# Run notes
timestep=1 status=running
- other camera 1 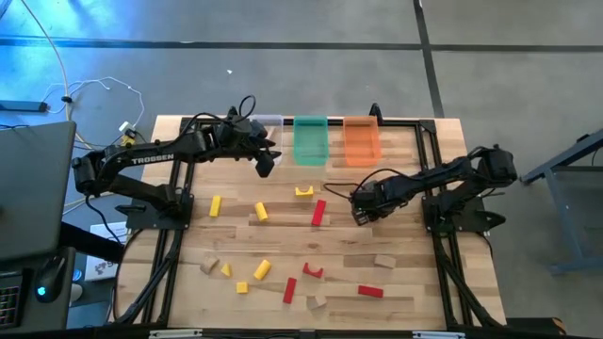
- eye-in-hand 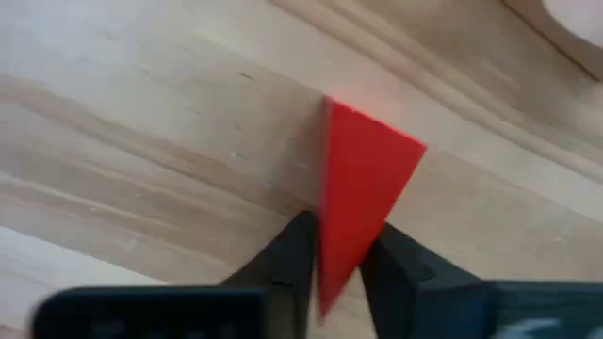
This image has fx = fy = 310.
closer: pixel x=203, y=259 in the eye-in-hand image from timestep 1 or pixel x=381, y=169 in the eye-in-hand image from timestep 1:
Pixel x=381, y=169 in the eye-in-hand image from timestep 1.
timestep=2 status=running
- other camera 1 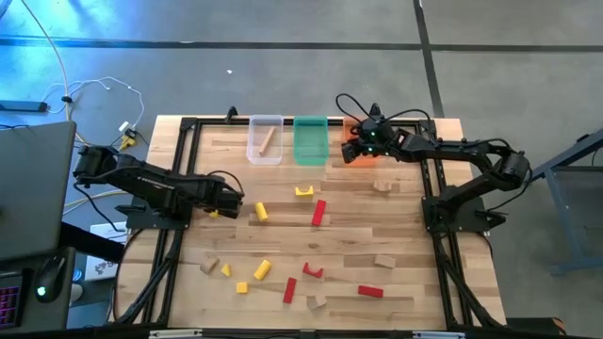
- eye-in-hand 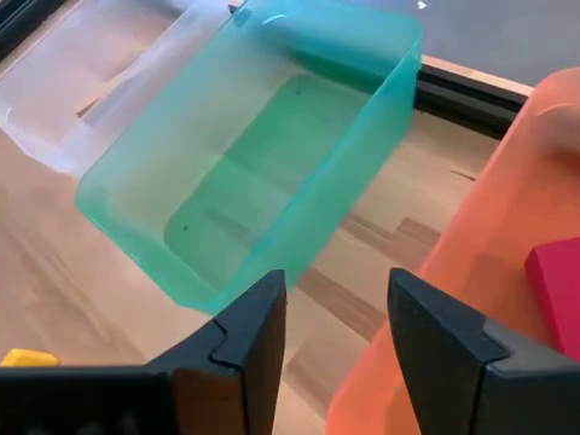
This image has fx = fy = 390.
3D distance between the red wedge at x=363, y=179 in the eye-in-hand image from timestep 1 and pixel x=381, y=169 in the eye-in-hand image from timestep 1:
0.006m.
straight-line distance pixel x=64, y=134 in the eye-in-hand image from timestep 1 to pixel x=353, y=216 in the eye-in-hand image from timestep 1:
0.099m.
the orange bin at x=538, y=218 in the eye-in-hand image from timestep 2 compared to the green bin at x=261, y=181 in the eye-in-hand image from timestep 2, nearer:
The orange bin.
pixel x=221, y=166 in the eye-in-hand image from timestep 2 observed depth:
0.293m.
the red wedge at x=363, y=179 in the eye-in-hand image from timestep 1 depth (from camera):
0.089m.
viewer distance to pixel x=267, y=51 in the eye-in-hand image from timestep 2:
0.296m.
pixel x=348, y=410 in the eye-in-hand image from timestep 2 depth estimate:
0.141m.
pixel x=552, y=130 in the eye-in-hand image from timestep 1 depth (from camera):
0.104m.
